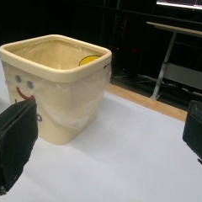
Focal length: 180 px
Please work out how wide the bin at x=57, y=84 is. Reply in plain English.
Roughly 18.9 centimetres.

